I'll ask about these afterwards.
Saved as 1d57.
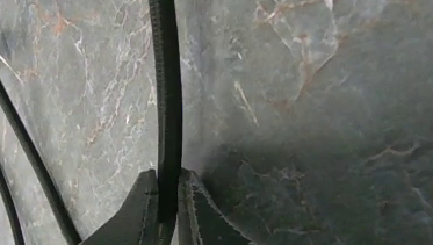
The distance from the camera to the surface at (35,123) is 0.273 meters.
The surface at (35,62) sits 0.249 meters from the camera.
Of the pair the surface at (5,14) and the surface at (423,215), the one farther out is the surface at (5,14).
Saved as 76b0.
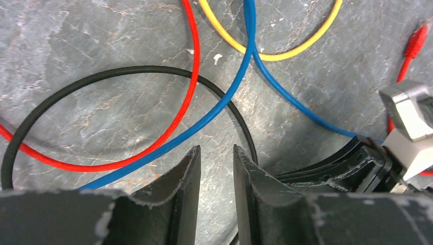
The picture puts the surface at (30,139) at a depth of 0.192 meters.
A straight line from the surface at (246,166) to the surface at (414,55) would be 0.275 meters long.
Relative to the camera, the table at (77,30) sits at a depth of 0.183 meters.
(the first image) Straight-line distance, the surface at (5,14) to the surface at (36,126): 0.066 meters.
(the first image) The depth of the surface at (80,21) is 0.193 meters.
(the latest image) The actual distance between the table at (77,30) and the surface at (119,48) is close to 0.035 meters.
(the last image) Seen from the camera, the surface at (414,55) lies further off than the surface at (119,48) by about 0.059 meters.
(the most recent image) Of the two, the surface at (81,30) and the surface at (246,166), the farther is the surface at (81,30).
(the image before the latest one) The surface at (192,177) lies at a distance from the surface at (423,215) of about 0.062 meters.
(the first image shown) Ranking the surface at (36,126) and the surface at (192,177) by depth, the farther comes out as the surface at (36,126).
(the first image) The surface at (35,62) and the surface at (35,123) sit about 0.040 meters from each other.
